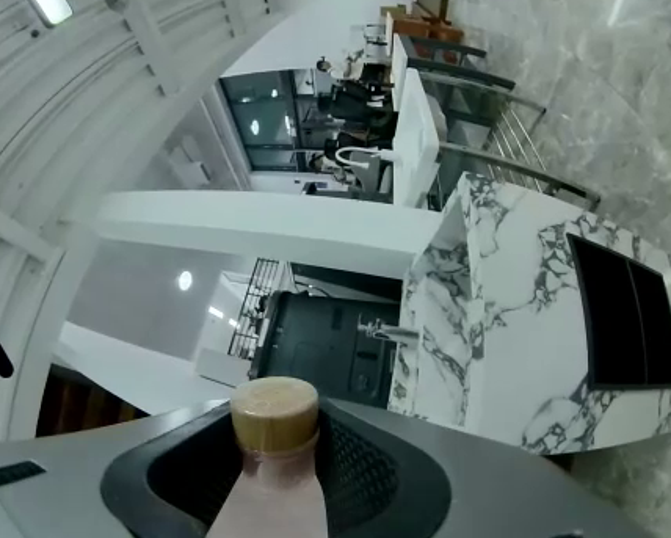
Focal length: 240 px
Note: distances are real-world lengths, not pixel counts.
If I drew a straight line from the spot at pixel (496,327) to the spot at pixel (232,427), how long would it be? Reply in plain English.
The Euclidean distance from the spot at pixel (496,327) to the spot at pixel (232,427) measures 35 centimetres.
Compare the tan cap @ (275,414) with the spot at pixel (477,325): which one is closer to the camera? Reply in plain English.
Out of the tan cap @ (275,414) and the spot at pixel (477,325), closest to the camera is the tan cap @ (275,414).
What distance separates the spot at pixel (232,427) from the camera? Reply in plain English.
In camera coordinates, the spot at pixel (232,427) has a depth of 8 centimetres.
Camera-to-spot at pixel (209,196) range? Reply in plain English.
The spot at pixel (209,196) appears at a camera distance of 99 centimetres.
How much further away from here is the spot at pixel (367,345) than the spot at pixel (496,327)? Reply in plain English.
Behind the spot at pixel (496,327), at a greater camera distance, sits the spot at pixel (367,345), by 71 centimetres.
